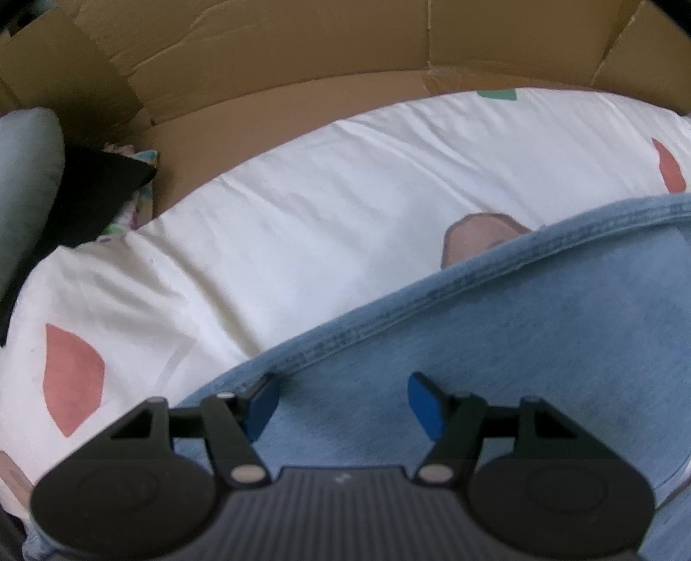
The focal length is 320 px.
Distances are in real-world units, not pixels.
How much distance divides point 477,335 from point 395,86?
0.24 metres

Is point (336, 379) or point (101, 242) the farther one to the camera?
point (101, 242)

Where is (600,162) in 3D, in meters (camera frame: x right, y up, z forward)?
(0.211, 0.107, 0.184)

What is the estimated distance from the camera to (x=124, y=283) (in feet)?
0.60

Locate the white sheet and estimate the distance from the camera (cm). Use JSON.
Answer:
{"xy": [302, 225], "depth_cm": 19.9}

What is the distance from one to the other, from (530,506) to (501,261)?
10.8 centimetres

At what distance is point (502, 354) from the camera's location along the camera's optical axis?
0.443 feet

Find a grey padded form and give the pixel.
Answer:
(26,173)

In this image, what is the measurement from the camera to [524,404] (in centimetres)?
8.1

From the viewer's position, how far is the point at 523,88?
214 mm

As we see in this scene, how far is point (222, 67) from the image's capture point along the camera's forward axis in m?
0.26

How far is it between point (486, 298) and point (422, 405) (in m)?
0.06

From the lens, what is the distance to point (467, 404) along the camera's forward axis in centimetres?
8.7

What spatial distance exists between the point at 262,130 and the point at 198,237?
0.12m

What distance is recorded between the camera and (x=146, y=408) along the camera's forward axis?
76 millimetres

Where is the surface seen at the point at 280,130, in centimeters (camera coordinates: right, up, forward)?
(-6.0, 14.3, 25.2)

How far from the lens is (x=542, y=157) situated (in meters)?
0.19

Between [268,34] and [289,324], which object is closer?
[289,324]

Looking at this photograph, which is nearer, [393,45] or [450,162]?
[450,162]
